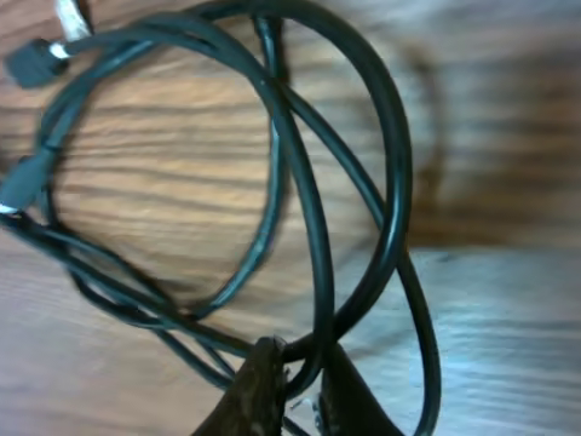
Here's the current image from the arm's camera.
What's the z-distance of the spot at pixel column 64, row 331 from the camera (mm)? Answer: 201mm
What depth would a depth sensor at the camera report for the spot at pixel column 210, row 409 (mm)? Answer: 174mm
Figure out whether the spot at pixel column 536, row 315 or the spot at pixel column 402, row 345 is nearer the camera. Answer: the spot at pixel column 536, row 315
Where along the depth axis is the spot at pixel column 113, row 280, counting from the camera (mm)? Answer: 167mm
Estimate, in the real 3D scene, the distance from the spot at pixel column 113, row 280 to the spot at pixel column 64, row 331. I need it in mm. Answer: 61mm
